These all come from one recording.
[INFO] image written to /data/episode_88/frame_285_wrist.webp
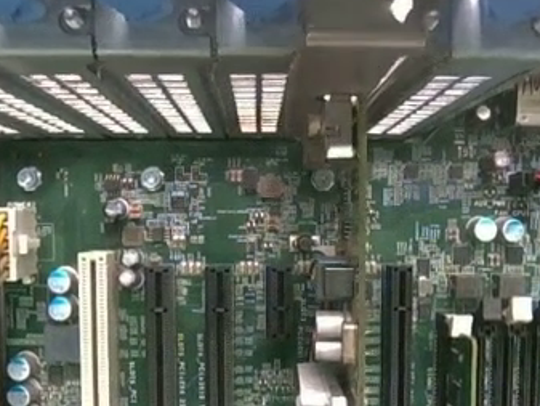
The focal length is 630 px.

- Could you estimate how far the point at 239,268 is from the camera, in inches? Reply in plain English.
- It's roughly 8.6 inches from the lens.
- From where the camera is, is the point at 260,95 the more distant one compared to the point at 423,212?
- No
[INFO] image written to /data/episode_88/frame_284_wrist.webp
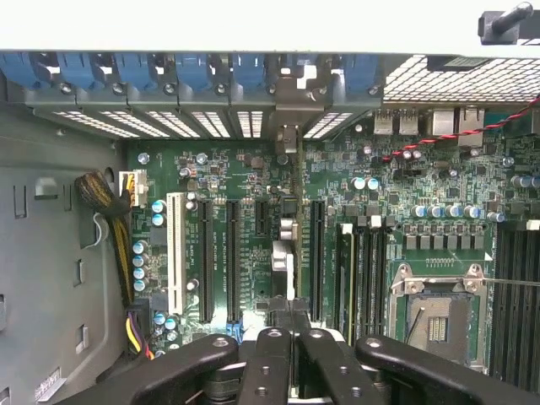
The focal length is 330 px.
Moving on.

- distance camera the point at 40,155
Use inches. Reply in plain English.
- Somewhere near 6.0 inches.
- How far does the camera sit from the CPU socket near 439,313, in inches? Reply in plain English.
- I'd say 9.9 inches.
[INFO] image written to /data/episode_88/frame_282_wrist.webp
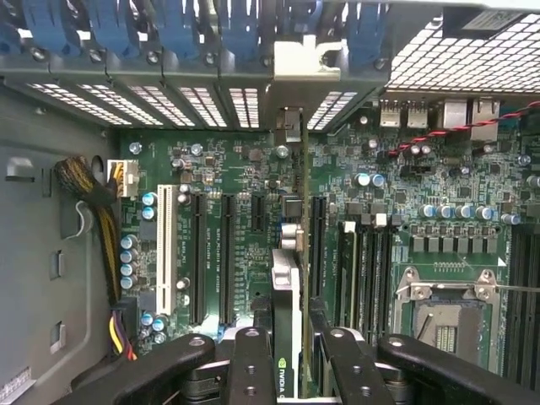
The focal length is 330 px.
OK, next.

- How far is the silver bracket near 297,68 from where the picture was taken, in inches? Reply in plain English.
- 4.6 inches.
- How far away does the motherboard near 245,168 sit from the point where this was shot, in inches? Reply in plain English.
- Somewhere near 9.0 inches.
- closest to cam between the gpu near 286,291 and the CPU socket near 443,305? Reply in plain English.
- Should be the gpu.
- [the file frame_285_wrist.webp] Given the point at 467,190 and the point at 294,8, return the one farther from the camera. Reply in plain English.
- the point at 467,190
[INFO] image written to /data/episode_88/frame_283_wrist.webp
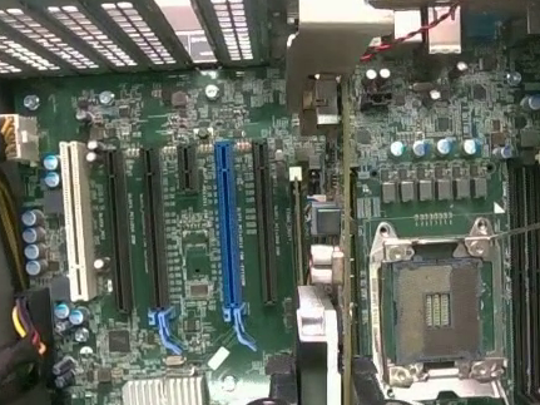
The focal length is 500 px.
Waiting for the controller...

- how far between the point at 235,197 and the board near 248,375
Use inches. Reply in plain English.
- I get 4.0 inches.
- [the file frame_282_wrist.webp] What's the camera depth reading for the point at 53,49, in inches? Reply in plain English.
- It's about 4.3 inches away.
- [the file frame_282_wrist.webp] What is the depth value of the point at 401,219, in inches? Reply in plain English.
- About 9.1 inches from the camera.
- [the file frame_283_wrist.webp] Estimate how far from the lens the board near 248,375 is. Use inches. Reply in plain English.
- About 10.9 inches.
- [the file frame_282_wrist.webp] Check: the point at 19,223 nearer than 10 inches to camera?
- Yes
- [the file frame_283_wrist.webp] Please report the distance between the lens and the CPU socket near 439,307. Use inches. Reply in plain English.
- The CPU socket near 439,307 sits about 10.9 inches away.
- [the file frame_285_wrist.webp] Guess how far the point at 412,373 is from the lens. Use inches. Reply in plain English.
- Around 8.5 inches.
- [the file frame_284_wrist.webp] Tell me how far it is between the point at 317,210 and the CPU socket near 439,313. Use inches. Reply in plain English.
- About 4.9 inches.
